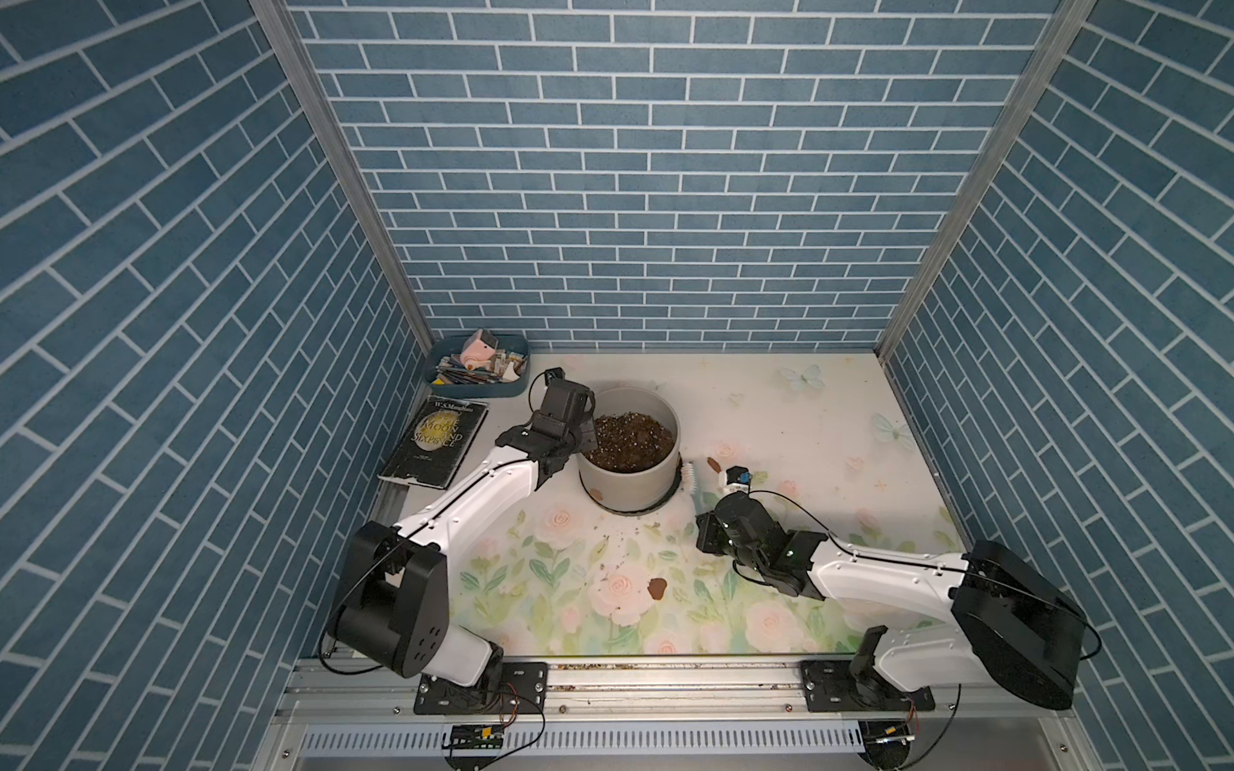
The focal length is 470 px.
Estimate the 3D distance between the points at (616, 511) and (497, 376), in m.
0.445
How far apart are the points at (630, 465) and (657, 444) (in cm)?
7.0
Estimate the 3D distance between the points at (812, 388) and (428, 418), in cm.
91.5
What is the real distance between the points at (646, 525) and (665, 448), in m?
0.157
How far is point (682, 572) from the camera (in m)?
0.875
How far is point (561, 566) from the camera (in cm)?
88.0
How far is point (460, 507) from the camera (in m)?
0.500
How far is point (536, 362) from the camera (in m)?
1.220
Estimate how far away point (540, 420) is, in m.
0.674
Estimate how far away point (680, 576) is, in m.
0.868
